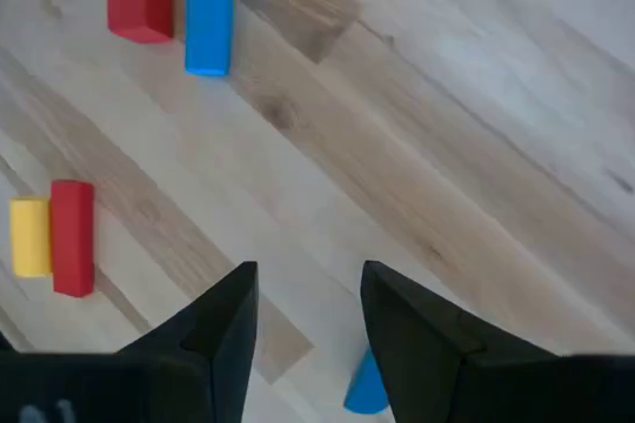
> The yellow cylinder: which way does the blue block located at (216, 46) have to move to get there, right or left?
left
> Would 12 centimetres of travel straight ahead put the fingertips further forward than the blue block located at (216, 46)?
no
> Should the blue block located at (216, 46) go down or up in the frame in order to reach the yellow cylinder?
down
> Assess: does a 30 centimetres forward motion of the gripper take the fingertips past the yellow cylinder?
yes
